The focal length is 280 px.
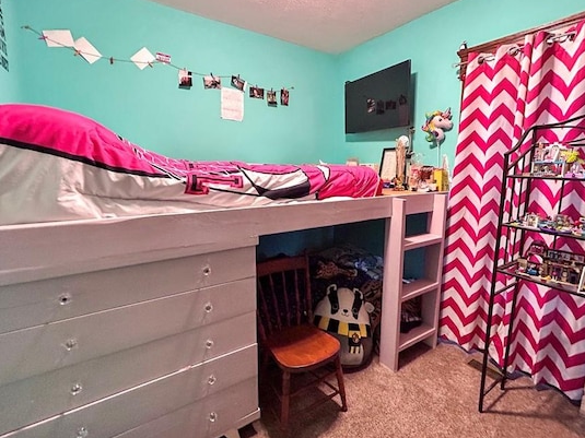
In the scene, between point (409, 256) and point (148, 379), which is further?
point (409, 256)

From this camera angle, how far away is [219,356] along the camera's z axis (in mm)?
1347

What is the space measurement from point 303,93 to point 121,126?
1705mm

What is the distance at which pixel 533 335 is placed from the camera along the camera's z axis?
1641mm

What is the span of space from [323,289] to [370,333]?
45 cm

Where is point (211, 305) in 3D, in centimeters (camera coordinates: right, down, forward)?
(-35, 38, 130)

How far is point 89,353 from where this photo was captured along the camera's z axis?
110 centimetres

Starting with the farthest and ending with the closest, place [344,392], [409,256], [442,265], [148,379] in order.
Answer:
[409,256] → [442,265] → [344,392] → [148,379]

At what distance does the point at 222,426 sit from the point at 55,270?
3.33 feet

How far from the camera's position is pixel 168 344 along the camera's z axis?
124 cm

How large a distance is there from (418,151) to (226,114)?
5.72ft

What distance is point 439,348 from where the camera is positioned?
2090mm

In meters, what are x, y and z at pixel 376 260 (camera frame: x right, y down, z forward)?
(0.79, 0.38, 2.53)

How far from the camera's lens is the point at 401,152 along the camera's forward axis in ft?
7.57

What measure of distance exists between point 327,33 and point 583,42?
6.16 ft

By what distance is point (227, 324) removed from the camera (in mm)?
1351

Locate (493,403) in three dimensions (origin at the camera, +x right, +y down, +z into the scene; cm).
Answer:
(117, 107, 156)

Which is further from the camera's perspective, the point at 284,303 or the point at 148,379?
the point at 284,303

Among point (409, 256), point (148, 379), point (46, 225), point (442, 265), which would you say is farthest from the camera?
point (409, 256)

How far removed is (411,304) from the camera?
221 cm

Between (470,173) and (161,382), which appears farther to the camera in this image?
(470,173)

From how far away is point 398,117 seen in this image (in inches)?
92.0

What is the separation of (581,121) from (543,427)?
1641mm
